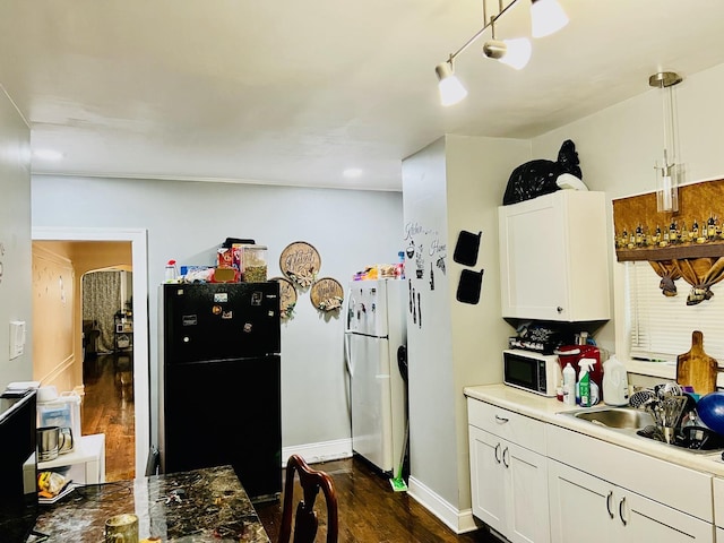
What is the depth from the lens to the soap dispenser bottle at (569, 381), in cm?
274.8
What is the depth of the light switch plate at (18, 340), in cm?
246.6
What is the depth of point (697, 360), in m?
2.35
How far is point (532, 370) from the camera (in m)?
3.02
